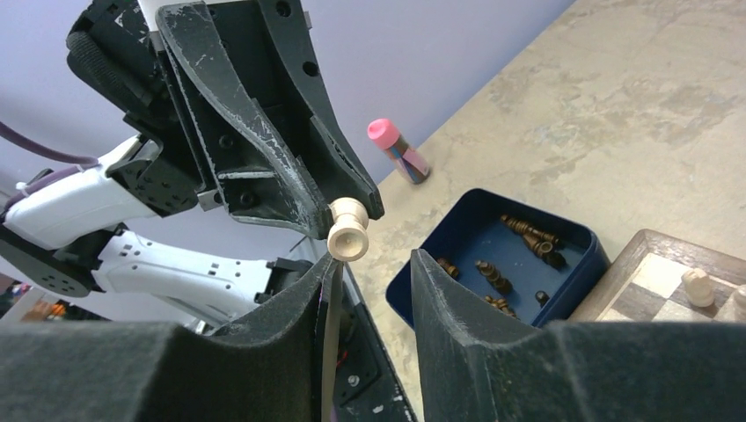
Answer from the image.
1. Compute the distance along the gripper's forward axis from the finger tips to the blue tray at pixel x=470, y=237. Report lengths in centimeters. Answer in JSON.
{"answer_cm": 21.5}
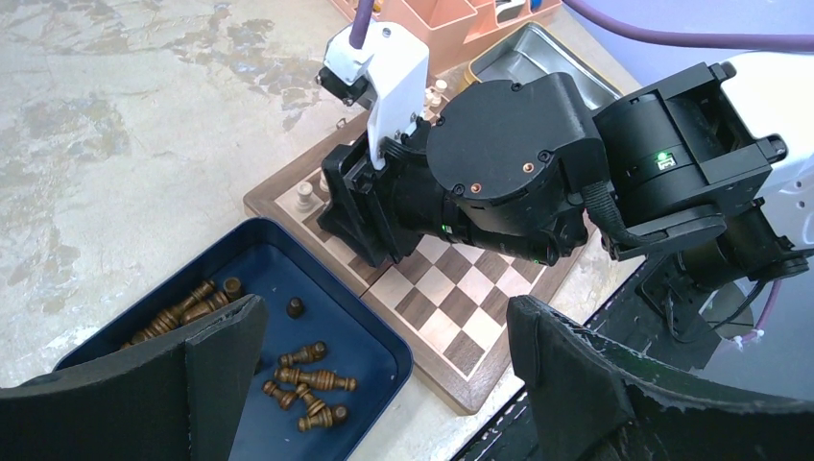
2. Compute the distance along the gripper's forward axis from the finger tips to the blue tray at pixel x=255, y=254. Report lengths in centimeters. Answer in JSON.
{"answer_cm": 16.0}
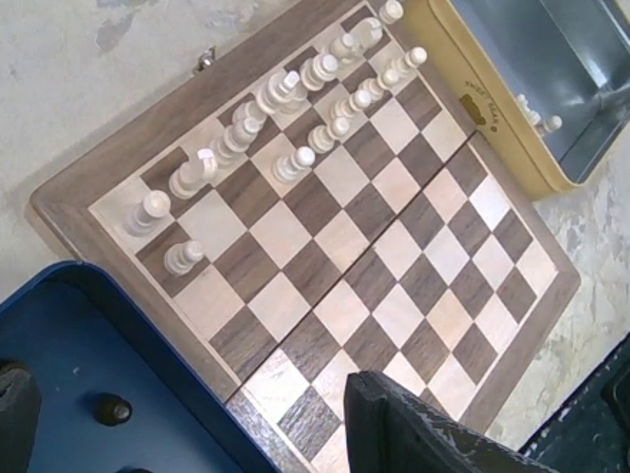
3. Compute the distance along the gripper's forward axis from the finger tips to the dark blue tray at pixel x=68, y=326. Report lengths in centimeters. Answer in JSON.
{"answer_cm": 11.3}
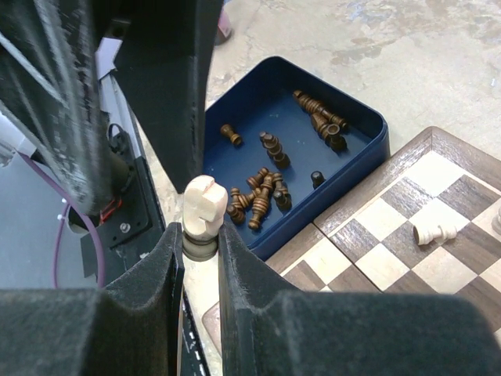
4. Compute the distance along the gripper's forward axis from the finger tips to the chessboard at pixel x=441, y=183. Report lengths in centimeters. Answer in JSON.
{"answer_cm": 10.3}
